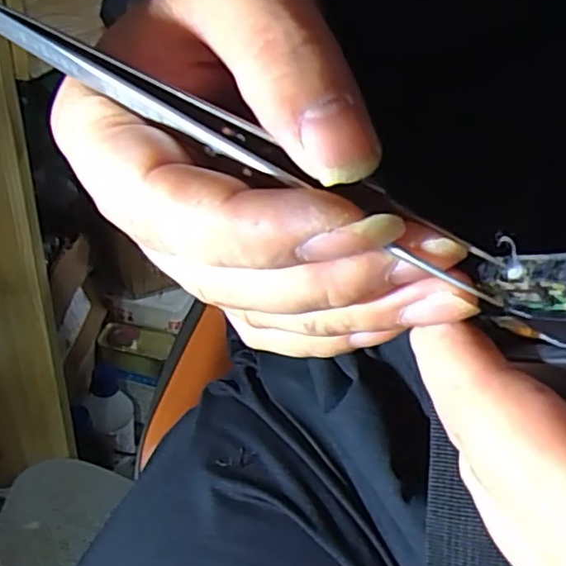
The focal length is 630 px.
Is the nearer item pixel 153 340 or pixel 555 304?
pixel 555 304

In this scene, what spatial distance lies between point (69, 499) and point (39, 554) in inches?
2.56

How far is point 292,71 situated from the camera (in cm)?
12.9

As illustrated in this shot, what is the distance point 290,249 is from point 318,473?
0.567 feet

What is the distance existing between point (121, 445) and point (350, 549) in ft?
2.210

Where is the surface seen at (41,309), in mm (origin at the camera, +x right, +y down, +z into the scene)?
(-224, 24, 579)

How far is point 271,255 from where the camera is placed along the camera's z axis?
0.124 metres

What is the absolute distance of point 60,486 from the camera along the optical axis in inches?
24.80

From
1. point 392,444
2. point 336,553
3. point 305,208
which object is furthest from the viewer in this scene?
point 336,553

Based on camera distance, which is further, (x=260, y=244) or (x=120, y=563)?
(x=120, y=563)

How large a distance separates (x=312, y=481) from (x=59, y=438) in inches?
18.92

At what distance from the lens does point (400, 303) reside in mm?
139

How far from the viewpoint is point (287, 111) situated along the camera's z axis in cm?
12.8

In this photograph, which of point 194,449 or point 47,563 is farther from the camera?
point 47,563

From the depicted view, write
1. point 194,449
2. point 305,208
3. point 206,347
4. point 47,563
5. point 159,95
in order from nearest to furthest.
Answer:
point 305,208 < point 159,95 < point 194,449 < point 206,347 < point 47,563

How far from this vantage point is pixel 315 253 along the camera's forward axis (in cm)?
12.2

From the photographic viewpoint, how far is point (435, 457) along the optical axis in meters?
0.199

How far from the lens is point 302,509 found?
257mm

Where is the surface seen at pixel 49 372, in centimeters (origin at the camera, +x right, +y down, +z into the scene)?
(-23.2, 8.9, 62.3)

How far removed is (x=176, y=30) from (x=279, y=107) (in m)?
0.046

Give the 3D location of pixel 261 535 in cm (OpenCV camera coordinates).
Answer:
(-0.9, 10.1, 25.3)

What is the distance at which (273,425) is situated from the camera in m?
0.288

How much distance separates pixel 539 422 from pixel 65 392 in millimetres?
604
